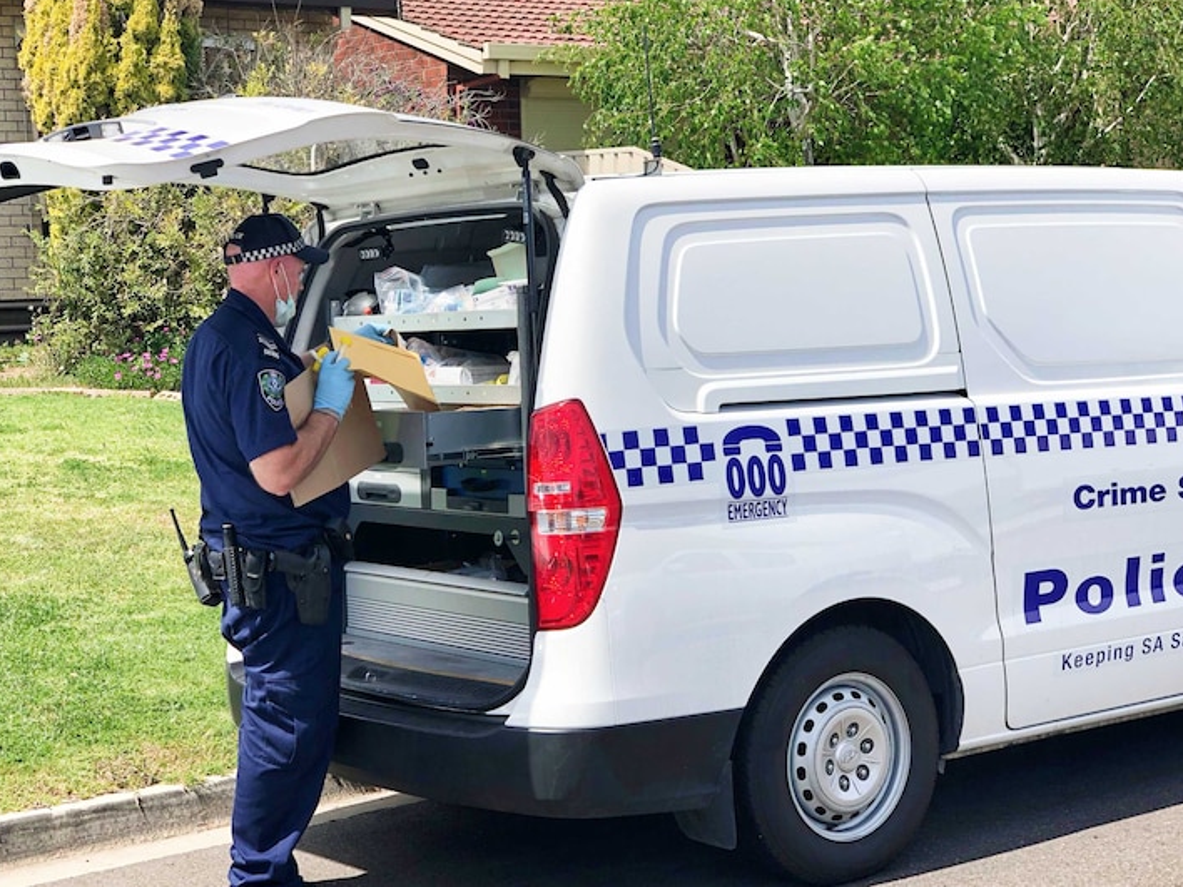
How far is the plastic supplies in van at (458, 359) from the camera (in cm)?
523.4
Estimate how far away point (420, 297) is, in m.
5.38
